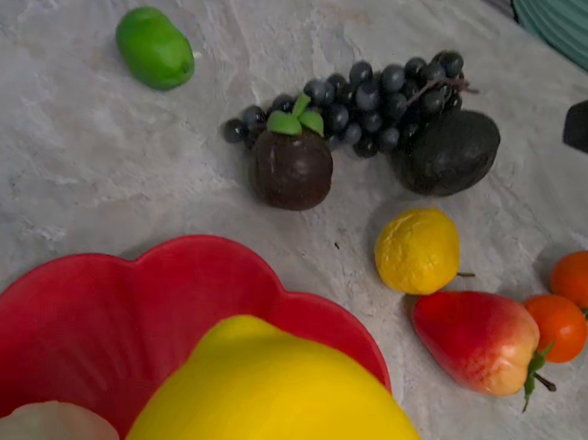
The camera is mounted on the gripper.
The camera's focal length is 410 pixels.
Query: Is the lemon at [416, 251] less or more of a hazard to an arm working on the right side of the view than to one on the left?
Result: More
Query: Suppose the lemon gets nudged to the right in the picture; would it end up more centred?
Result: No
